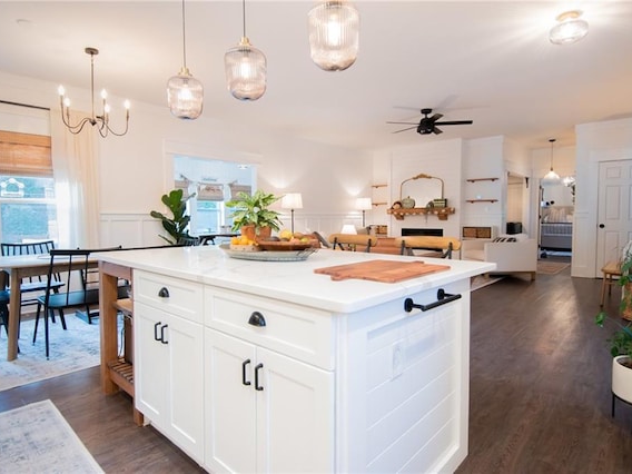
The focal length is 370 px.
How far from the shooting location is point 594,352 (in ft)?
9.97

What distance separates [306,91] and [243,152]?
2.02 meters

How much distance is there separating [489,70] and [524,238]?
11.5ft

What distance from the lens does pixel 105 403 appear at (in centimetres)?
224

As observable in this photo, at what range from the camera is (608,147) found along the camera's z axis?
21.2 feet

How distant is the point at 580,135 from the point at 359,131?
3.93m

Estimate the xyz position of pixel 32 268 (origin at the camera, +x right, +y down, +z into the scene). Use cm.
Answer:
(-222, 25, 288)

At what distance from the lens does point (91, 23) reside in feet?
9.74

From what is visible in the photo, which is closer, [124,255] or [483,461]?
[483,461]

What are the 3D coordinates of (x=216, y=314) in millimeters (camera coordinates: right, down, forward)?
(-382, 296, 1409)

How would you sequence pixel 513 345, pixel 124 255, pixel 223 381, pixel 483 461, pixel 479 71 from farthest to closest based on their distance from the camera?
pixel 479 71 → pixel 513 345 → pixel 124 255 → pixel 483 461 → pixel 223 381

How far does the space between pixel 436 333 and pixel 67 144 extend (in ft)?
15.6

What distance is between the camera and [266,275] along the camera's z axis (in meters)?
1.42

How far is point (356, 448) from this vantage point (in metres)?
1.08

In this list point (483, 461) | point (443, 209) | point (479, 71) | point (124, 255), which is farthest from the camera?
point (443, 209)

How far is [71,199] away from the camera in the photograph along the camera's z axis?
4.43 m

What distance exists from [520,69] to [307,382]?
431cm

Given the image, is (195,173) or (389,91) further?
(195,173)

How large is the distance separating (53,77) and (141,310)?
3.76 meters

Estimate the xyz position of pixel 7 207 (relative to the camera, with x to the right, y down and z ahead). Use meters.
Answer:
(-3.51, -0.33, 4.16)

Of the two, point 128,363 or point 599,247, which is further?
point 599,247

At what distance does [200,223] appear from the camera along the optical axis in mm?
6255

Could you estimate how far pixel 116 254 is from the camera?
2.28 m
